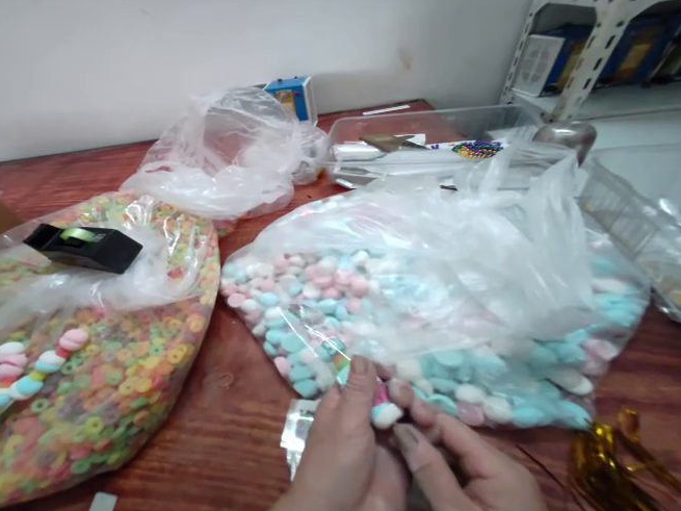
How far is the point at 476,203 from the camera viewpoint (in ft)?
1.48

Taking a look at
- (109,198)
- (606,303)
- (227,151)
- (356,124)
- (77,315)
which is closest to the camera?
(77,315)

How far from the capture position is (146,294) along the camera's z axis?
0.36 meters

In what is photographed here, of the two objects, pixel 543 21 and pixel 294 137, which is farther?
pixel 543 21

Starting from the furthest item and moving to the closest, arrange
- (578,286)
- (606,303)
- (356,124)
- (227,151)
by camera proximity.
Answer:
(356,124) > (227,151) > (606,303) > (578,286)

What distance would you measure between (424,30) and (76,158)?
1225 mm

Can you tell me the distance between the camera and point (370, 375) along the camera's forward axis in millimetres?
281

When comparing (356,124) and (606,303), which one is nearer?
(606,303)

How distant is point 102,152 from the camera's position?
0.98 metres

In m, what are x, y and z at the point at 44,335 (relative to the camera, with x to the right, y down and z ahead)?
(-0.379, 0.141, 0.379)

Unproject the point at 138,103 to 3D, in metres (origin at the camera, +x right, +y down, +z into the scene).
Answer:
(-0.603, -0.607, 0.811)

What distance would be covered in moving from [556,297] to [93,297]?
1.572ft

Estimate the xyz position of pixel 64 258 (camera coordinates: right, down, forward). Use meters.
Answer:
(-0.405, 0.012, 0.418)

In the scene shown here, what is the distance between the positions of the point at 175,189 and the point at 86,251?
0.17 metres

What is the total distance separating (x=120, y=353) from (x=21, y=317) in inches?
6.44

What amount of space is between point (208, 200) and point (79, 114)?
87.7 centimetres

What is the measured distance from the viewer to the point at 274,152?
58.5 centimetres

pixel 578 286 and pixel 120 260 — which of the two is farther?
pixel 120 260

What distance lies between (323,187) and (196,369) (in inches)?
20.13

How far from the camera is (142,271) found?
39.1 centimetres

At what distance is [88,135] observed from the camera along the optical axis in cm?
86.9

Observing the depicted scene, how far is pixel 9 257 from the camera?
43.9 centimetres

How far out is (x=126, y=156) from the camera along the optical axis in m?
0.96
